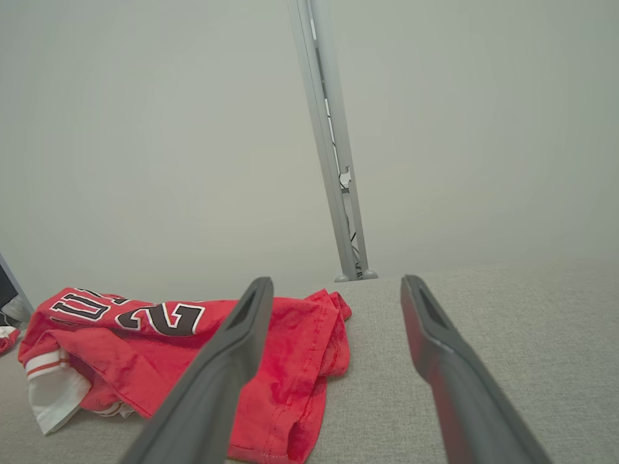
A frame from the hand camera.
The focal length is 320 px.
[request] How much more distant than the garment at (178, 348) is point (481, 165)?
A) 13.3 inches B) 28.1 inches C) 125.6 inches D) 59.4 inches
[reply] A
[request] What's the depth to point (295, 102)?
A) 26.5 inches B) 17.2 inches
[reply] A
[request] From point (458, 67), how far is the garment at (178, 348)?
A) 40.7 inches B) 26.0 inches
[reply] B
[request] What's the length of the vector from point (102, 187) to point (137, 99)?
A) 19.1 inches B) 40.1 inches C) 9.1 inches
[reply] C
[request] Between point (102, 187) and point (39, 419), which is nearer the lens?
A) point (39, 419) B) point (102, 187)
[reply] A
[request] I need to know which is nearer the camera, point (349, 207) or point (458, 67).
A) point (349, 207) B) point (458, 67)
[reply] B
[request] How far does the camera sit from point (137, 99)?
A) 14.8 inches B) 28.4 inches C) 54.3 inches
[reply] B
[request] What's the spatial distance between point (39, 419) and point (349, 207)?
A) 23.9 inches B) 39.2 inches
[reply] A
